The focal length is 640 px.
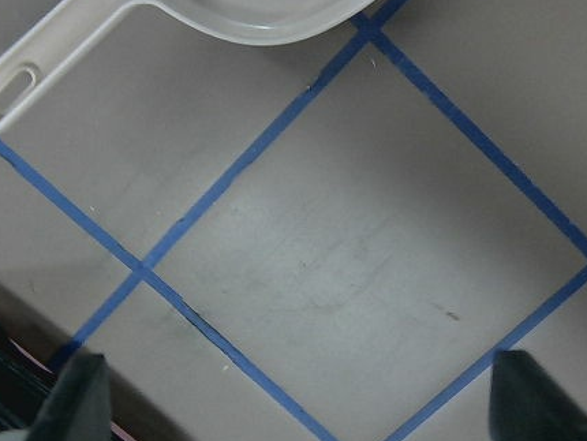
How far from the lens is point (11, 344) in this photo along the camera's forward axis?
0.456 metres

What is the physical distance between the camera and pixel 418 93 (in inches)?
17.41

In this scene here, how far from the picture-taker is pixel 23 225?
18.22 inches

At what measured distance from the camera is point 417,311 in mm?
482

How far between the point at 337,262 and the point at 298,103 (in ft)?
0.393

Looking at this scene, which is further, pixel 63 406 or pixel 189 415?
pixel 189 415

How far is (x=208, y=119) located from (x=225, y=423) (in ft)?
0.783

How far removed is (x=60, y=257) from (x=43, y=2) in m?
0.183

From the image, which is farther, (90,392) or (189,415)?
(189,415)

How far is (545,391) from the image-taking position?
12.5 cm

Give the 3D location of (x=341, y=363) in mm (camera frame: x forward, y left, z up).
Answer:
(492, -36, -109)

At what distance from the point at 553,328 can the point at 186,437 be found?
293 millimetres

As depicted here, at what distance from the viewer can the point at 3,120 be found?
349 mm

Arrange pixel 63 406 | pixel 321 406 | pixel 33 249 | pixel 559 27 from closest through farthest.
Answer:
pixel 63 406
pixel 559 27
pixel 33 249
pixel 321 406

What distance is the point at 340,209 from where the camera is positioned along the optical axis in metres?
0.462

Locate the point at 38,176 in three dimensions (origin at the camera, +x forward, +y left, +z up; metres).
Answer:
(0.454, 0.185, 0.032)

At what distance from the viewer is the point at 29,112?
1.451ft

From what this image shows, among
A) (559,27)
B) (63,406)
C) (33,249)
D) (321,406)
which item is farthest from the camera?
(321,406)

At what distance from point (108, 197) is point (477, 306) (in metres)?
0.282

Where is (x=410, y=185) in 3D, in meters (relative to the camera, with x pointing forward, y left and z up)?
(0.458, -0.082, 0.025)

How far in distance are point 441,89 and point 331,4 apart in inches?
3.75

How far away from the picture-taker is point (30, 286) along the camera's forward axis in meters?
0.474

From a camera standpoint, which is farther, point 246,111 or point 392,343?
point 392,343
